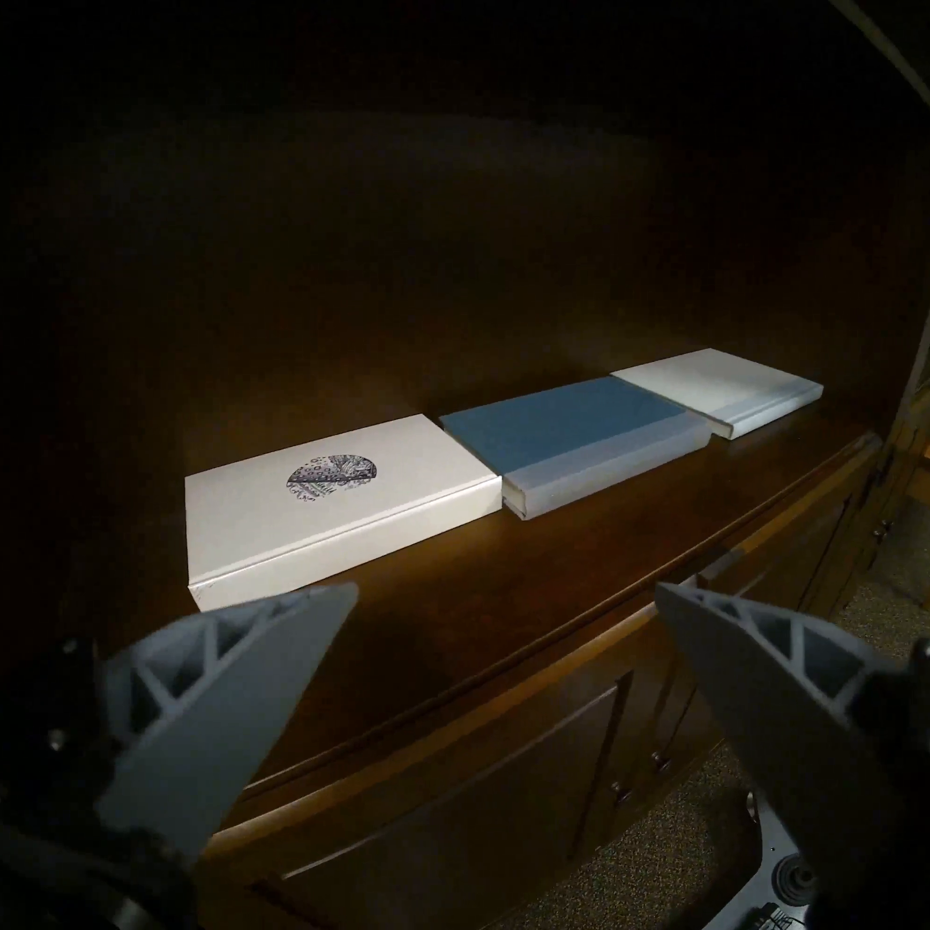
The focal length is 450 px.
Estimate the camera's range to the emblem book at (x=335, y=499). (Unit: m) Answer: About 0.346 meters.
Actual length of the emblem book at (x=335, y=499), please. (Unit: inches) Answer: About 9.2 inches.
